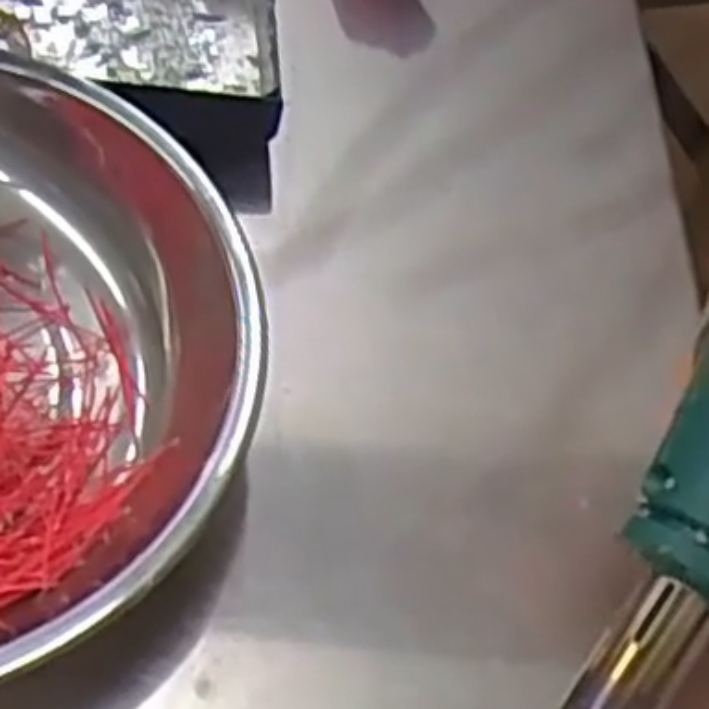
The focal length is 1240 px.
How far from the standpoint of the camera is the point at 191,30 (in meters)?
0.40

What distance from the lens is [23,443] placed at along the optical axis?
304 millimetres

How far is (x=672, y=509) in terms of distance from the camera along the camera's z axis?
0.22 m

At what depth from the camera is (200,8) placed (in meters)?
0.41

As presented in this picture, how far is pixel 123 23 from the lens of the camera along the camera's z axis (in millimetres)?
391

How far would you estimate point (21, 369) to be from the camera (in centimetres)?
31.9
